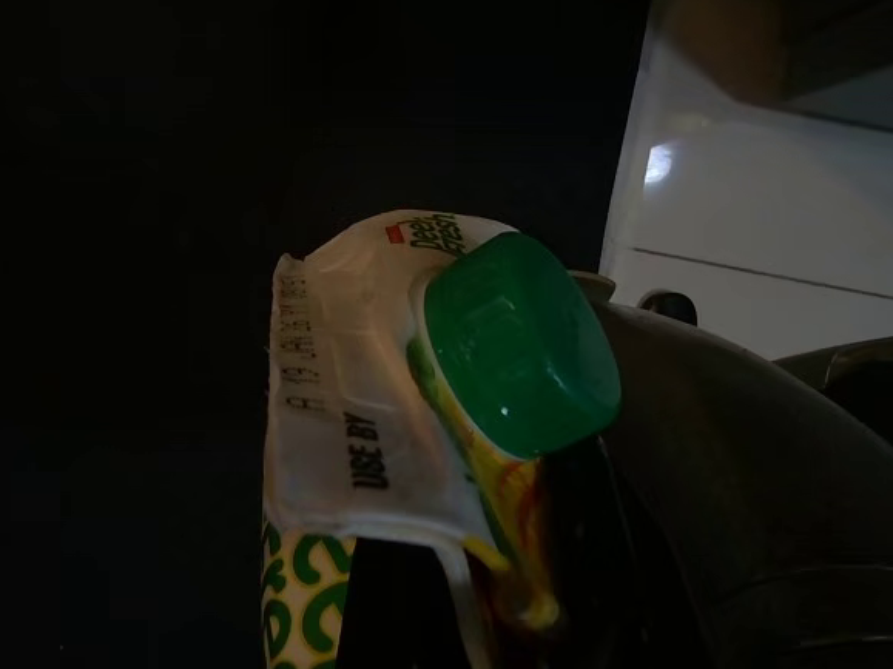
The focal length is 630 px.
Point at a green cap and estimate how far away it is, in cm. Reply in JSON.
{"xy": [512, 347], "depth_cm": 6.7}
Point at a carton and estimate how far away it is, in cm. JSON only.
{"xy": [380, 443], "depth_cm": 6.7}
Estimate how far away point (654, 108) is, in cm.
57.5
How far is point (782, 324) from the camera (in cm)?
61.7
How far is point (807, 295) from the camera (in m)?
0.61
